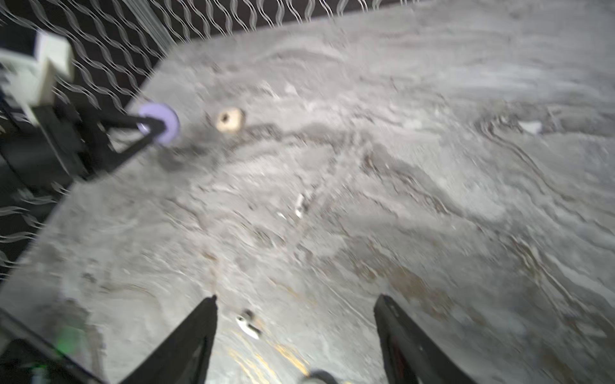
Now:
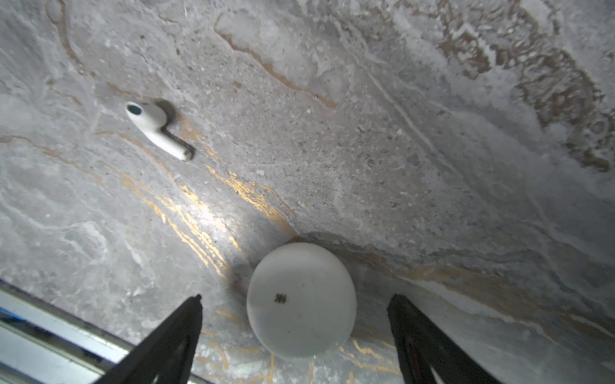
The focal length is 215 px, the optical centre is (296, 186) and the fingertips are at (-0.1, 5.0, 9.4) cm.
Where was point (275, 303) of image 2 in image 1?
out of view
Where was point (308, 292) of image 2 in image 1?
out of view
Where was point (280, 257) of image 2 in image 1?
out of view
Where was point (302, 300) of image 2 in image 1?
out of view
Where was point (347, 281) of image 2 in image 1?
out of view
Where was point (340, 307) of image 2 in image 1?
out of view
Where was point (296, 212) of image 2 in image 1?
[308, 361]
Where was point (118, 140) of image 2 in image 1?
[229, 331]
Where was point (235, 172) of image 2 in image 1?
[279, 341]
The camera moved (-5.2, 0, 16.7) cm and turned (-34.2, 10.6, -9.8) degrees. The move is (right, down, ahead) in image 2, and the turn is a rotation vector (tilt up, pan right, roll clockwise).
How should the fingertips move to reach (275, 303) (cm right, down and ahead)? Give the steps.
Match in image 1: out of view, so can't triangulate
Estimated depth ≈ 9.1 cm
Right of the camera ≈ -0.9 cm
Down from the camera ≈ 4.7 cm
Offset = (right, down, depth) - fingertips = (-0.9, 4.7, 9.1) - (-0.1, 5.0, 9.4) = (-0.8, -0.3, -0.3) cm
If I closed now, would that point be between the fingertips? yes
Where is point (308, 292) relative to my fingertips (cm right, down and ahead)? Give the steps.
Match in image 1: out of view, so can't triangulate
Estimated depth ≈ 9.1 cm
Right of the camera ≈ 0.5 cm
Down from the camera ≈ 4.2 cm
Offset = (right, down, depth) - fingertips = (0.5, 4.2, 9.1) - (-0.1, 5.0, 9.4) = (0.6, -0.8, -0.3) cm
If I closed now, would that point be between the fingertips? yes
